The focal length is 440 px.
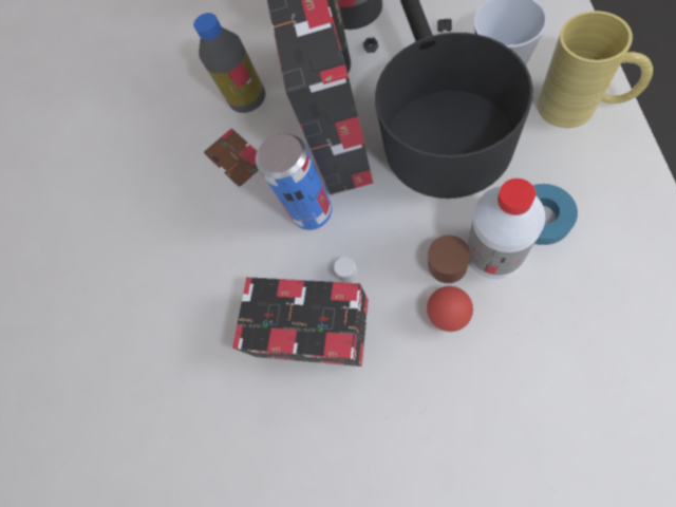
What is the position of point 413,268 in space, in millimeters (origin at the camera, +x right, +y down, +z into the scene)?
(89, 18, 515)

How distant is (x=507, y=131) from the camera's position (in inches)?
21.71

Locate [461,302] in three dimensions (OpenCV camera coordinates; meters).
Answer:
(0.125, 0.050, 0.444)

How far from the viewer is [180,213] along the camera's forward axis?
60.6 centimetres

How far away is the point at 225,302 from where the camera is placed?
0.546 meters

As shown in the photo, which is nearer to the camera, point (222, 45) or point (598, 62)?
point (598, 62)

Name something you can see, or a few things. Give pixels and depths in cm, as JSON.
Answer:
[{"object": "box", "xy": [320, 91], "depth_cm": 40.3}, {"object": "card", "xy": [233, 156], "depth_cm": 62.2}, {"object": "mug", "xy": [587, 78], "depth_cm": 46.4}, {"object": "cylinder", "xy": [448, 259], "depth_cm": 47.5}]

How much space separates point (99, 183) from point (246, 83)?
25.6 cm

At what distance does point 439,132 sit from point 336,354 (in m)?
0.320

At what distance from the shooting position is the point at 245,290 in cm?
47.2

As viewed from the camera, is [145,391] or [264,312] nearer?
[264,312]

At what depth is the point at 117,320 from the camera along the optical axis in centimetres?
56.6

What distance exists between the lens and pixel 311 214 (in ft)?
1.699

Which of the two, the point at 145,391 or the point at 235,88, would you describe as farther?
the point at 235,88

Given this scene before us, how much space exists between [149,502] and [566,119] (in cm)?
64.3

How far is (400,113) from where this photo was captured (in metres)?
0.592

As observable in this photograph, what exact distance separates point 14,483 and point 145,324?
0.710 feet

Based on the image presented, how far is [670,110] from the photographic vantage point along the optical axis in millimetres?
1371
